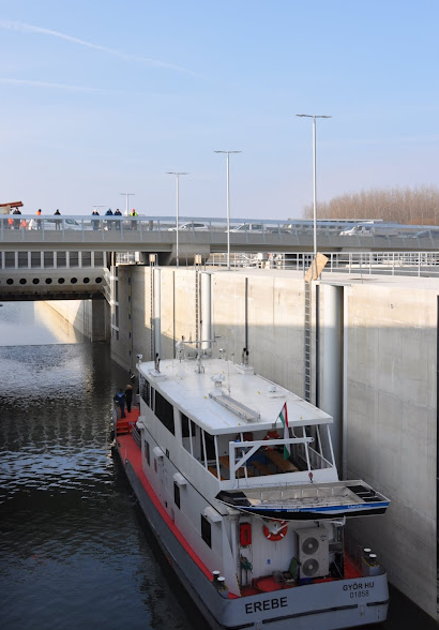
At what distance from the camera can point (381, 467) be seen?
18700 millimetres

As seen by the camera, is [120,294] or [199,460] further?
[120,294]

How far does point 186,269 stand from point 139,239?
20.8 feet

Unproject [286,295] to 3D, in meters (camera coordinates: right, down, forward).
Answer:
(2.29, -0.68, 25.63)

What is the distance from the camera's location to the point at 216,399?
20.1 m

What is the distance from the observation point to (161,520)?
21.2 meters

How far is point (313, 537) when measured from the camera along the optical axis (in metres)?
16.5

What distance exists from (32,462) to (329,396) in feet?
47.1

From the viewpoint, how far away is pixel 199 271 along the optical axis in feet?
125

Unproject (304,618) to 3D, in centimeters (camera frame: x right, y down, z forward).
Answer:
(181, 647, 1590)

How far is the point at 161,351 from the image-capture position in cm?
4780

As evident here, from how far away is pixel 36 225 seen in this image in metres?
46.9

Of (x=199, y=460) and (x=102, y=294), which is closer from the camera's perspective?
(x=199, y=460)

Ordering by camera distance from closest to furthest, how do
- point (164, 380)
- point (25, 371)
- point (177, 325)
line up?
point (164, 380) → point (177, 325) → point (25, 371)

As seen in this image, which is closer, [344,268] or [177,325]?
[344,268]

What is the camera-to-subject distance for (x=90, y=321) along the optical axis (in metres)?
72.4

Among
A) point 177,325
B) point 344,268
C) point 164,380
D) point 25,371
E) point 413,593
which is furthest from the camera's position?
point 25,371

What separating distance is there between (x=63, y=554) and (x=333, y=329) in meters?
10.1

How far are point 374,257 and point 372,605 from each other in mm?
38686

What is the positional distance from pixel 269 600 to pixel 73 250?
3584 cm

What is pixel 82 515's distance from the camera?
24.3 m

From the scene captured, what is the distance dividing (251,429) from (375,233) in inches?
1520

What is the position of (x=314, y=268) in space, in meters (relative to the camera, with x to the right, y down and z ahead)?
(2.86, -1.41, 22.60)
